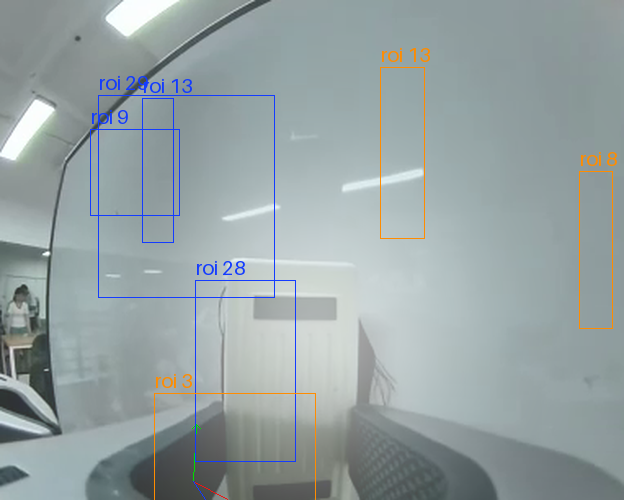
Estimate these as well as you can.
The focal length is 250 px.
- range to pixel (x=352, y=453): 8.1 centimeters
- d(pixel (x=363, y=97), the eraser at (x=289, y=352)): 19.8 centimeters
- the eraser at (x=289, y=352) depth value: 8.7 centimeters
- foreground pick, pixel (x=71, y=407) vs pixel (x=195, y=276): pixel (x=195, y=276)
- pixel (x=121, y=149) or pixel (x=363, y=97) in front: pixel (x=363, y=97)
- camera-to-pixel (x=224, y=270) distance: 20.4 centimeters
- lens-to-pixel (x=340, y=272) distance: 9.8 centimeters
